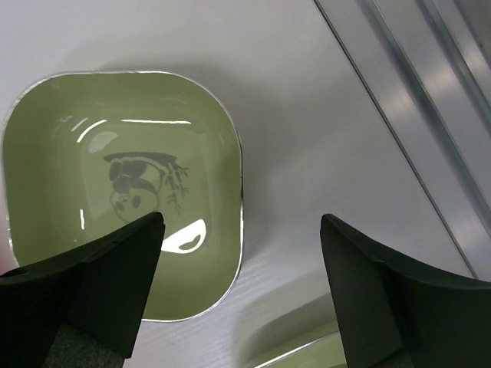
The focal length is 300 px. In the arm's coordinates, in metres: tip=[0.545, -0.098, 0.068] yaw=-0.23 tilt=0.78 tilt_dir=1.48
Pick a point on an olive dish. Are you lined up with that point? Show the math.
Olive dish: pixel (116, 152)
Where the gripper would land if lowered vertically: (253, 203)
Offset right in the picture ≈ -0.093 m
Offset up in the picture ≈ 0.033 m
Picture right, in the arm's axes = (cos(yaw), sin(yaw)) = (cos(-0.23), sin(-0.23)) = (0.974, -0.228)
Picture up, in the arm's axes = (-sin(yaw), cos(yaw)) = (0.228, 0.974)
Move = offset right * picture right + offset up * picture up = -0.093 * (0.974, -0.228) + 0.033 * (0.228, 0.974) = (-0.083, 0.053) m
New position = tip + move = (0.545, -0.098) + (-0.083, 0.053) = (0.462, -0.045) m
Distance to move = sqrt((-0.083)^2 + 0.053^2) = 0.098 m
Lined up (within 0.02 m)? 0.098 >= 0.02, so no
